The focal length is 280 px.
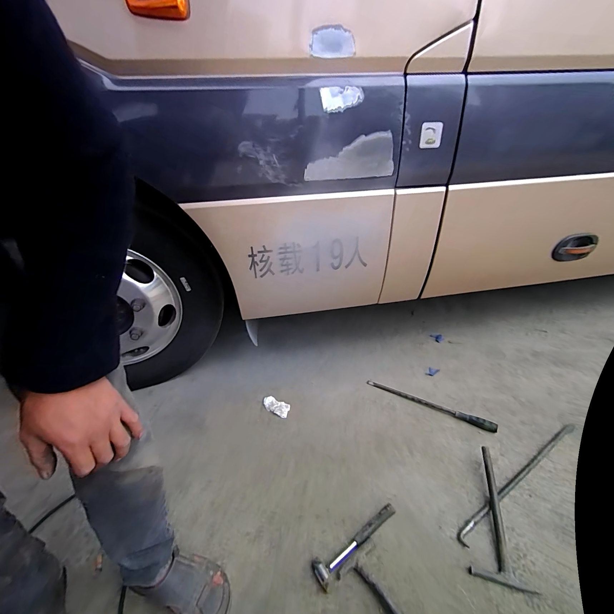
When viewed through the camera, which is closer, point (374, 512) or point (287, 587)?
point (287, 587)

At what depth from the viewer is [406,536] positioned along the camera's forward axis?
68.1 cm

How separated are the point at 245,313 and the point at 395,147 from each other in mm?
687

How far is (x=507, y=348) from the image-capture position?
1250mm

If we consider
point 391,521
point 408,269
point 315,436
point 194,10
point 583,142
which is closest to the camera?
point 194,10

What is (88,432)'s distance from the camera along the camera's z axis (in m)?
0.334

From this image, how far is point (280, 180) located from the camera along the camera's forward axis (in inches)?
30.58

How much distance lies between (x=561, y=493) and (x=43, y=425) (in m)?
1.111

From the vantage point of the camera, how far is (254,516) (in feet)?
2.412

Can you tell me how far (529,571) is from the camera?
2.002ft

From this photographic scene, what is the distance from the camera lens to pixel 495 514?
2.294 feet

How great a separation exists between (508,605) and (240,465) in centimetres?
68.9

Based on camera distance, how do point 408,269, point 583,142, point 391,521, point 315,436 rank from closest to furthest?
1. point 391,521
2. point 315,436
3. point 408,269
4. point 583,142

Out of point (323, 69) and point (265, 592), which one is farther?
point (323, 69)

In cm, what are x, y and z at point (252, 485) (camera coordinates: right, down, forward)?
(-15.6, 51.3, 80.7)

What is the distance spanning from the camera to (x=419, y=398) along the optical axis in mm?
1027

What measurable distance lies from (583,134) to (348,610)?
2.093 meters

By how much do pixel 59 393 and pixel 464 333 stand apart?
4.824ft

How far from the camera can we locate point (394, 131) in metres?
0.759

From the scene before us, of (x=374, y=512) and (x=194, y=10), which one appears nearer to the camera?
(x=194, y=10)

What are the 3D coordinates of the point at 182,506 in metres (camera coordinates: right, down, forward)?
(-0.334, 0.535, 0.756)

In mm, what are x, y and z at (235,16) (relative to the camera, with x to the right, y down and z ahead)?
(-161, -655, 635)

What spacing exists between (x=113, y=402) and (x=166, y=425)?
71.7cm
